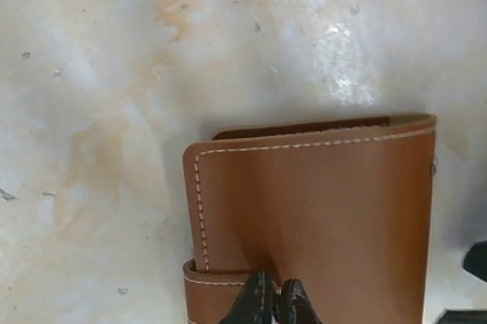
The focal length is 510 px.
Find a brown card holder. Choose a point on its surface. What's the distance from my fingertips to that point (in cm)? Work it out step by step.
Where the fingertips would meet: pixel (275, 291), depth ≈ 14.9 cm
Brown card holder: pixel (309, 193), depth ≈ 15.1 cm
Ahead = object depth − fingertip depth = 15.1 − 14.9 = 0.2 cm
Right of the fingertips ≈ 1.0 cm
Down from the fingertips ≈ -2.9 cm
Straight-line distance = √(ahead² + right² + down²) = √(0.2² + 1.0² + (-2.9)²) = 3.1 cm
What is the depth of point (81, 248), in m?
0.158
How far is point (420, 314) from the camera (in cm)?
18.6
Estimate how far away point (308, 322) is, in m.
0.106
